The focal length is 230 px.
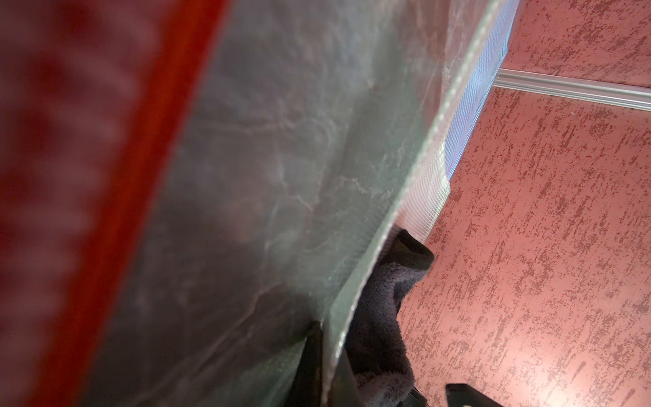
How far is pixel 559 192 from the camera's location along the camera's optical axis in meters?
0.60

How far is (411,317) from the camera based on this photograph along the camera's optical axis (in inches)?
29.57

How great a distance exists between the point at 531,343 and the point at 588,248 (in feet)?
0.89

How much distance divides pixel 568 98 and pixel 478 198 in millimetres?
318

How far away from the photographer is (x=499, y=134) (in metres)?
0.66

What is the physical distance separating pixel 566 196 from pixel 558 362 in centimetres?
40.2

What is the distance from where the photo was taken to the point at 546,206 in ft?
2.00

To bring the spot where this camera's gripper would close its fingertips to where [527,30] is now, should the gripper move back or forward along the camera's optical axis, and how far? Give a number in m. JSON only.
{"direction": "forward", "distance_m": 0.396}

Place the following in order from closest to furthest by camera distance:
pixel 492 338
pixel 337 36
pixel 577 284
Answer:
pixel 337 36 → pixel 577 284 → pixel 492 338

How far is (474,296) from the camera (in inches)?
26.55

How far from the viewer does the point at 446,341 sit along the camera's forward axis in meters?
0.70

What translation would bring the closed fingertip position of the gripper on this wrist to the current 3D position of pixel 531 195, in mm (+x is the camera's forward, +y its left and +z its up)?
(530, -574, 67)

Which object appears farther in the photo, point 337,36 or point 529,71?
point 529,71

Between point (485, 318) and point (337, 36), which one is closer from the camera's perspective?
point (337, 36)

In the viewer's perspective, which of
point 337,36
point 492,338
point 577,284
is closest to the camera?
point 337,36

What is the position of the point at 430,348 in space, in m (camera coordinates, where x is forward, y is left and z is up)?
(0.722, -0.339, -0.438)

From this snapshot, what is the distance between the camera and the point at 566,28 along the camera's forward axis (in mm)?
457

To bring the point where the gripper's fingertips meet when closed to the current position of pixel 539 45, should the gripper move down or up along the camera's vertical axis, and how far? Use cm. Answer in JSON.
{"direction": "up", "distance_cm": 38.5}

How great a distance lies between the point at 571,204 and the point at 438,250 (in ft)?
1.11

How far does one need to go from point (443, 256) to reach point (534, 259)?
0.725 feet

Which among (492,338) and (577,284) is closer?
(577,284)

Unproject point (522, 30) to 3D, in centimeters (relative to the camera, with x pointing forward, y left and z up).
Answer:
(49.7, -43.6, 35.1)

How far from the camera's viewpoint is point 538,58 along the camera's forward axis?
1.815 feet

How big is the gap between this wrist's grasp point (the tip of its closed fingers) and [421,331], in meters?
0.79

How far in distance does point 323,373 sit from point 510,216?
2.567ft

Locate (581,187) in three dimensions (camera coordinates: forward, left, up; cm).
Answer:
(58.1, -66.2, 3.5)

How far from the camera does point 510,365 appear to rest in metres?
0.63
